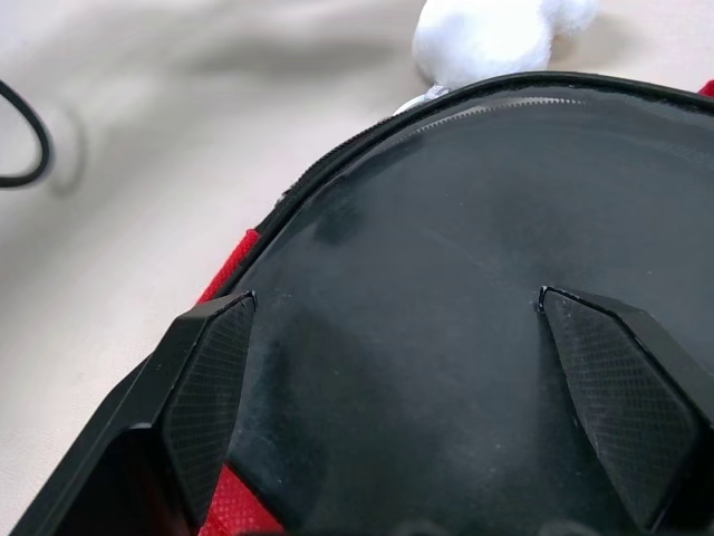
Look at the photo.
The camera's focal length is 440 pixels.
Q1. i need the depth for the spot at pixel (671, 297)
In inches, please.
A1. Estimated at 3.9 in.

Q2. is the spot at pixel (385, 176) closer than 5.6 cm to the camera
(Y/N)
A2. N.

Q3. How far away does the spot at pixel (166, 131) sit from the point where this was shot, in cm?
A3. 21.1 cm or so.

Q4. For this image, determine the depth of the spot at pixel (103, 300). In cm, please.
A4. Roughly 16.1 cm.

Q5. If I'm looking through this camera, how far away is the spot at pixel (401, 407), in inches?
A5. 3.8 in or so.

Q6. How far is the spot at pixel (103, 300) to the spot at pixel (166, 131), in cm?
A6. It's about 9.2 cm.

